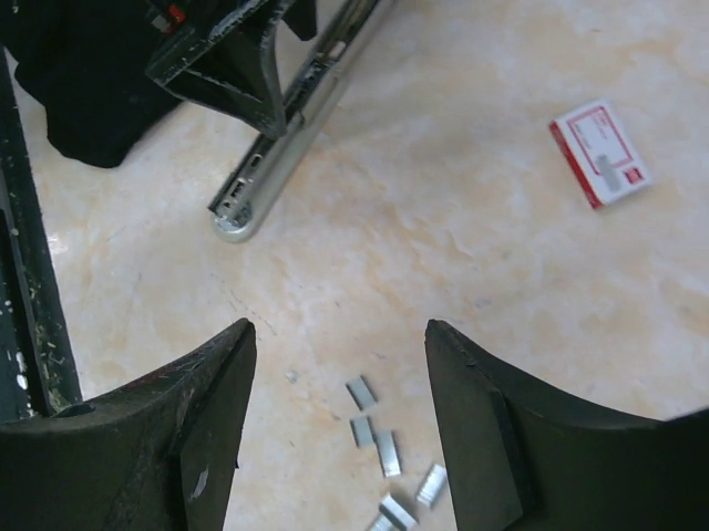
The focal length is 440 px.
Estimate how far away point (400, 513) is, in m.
0.289
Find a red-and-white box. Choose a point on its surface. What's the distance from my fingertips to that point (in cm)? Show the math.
Where the fingertips would meet: pixel (343, 328), depth ≈ 14.9 cm
Red-and-white box: pixel (609, 168), depth ≈ 29.0 cm
Forward = object depth - fingertip depth = 29.0 - 14.9 = 14.1 cm
Right of the fingertips ≈ 17.6 cm
Down from the fingertips ≈ -8.8 cm
Total distance = √(forward² + right² + down²) = √(14.1² + 17.6² + (-8.8)²) = 24.2 cm
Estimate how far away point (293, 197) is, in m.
0.327
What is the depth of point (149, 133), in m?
0.345
